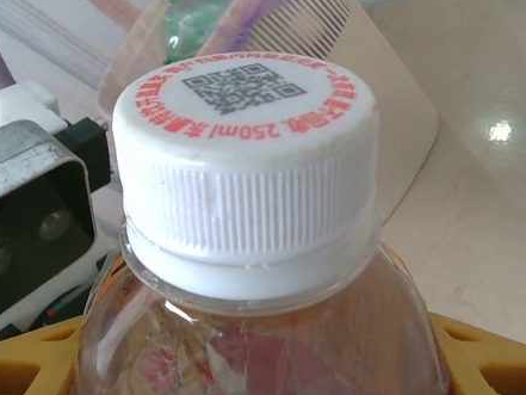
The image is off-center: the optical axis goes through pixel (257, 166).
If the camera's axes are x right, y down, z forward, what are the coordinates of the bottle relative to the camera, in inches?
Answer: (0.0, 0.8, 2.4)
